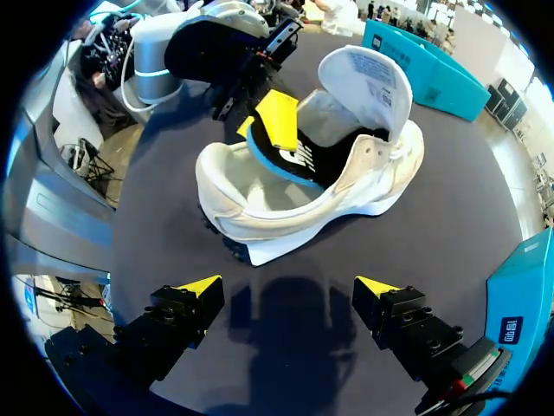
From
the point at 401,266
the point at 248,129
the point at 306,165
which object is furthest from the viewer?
the point at 401,266

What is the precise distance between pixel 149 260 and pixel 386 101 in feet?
1.012

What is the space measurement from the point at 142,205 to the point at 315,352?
1.025 ft

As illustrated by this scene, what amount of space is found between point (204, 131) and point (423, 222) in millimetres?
366

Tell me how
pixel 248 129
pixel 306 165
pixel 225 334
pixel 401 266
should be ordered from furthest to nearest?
1. pixel 401 266
2. pixel 225 334
3. pixel 306 165
4. pixel 248 129

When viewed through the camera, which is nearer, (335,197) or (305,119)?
(335,197)

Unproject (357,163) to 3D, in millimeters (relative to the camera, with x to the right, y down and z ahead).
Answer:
(45, -33, 112)

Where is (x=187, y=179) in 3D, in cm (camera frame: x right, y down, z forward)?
(-14.6, -4.8, 23.0)

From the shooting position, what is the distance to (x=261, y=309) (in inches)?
6.75

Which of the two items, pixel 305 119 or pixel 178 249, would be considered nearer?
pixel 305 119

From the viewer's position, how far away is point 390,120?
0.105 m

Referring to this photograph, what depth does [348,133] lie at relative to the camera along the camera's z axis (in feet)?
0.501

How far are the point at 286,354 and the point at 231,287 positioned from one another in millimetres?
97

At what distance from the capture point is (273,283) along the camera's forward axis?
0.181 metres

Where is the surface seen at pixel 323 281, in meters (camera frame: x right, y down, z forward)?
(0.036, 0.072, 0.181)

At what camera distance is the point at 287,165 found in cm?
12.0

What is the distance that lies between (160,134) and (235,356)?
0.392 m

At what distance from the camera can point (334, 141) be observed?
0.158 m

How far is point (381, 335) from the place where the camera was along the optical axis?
0.065 metres

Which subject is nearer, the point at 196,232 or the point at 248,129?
the point at 248,129

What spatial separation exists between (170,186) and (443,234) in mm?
407

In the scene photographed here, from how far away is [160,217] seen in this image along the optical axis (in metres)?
0.211

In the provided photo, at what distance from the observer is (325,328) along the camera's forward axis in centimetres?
16.2
